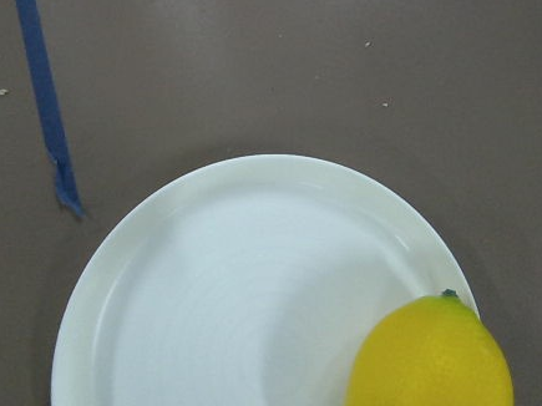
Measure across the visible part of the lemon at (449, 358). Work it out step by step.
Real span ~ 5.7 cm
Edge pixels: (356, 358), (503, 358)
Span in the image = 503 - 356 = 147 px
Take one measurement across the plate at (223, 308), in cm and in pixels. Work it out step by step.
Real span ~ 17.5 cm
Edge pixels: (75, 290), (469, 290)
Span in the image = 469 - 75 = 394 px
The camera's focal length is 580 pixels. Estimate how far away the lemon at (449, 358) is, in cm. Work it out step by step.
Distance = focal length * real span / span in the image = 580 * 5.7 / 147 = 22.5 cm
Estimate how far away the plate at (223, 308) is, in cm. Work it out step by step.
Distance = focal length * real span / span in the image = 580 * 17.5 / 394 = 25.8 cm
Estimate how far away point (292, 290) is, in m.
0.269
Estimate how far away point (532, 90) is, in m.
0.303
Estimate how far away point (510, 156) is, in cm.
29.5
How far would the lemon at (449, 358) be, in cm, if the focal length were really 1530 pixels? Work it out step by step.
Distance = focal length * real span / span in the image = 1530 * 5.7 / 147 = 59.3 cm
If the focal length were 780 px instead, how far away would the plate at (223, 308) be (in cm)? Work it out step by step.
Distance = focal length * real span / span in the image = 780 * 17.5 / 394 = 34.6 cm
